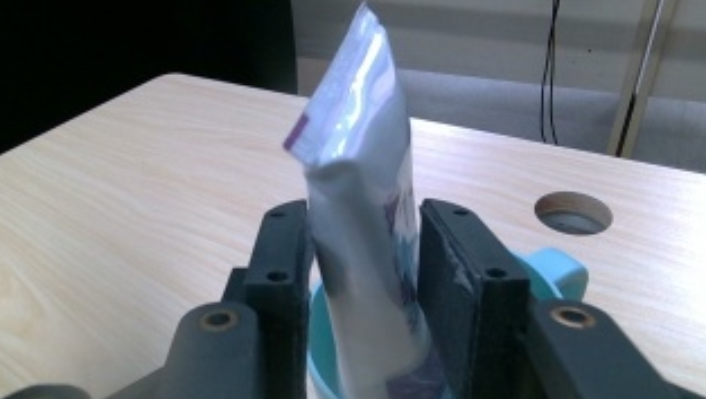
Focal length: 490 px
Compute the depth of point (253, 348) in camera coordinates. Roughly is fine. Tell me briefly. Answer: 6 centimetres or so.
farther from camera: point (589, 287) than point (240, 140)? True or false? Answer: False.
Let me know how far beyond point (598, 161) point (429, 19) sits along the viewing direction. Roughly is fine. Tell me briefly. Answer: Roughly 115 centimetres.
What is the Euclidean distance between point (499, 19) and point (429, 19)? Roughly is fine. Answer in a sentence. Answer: I get 21 centimetres.
How far away does point (499, 19) sit from the point where this was shot? Roughly is fine. Tell me briefly. Answer: 146 centimetres.
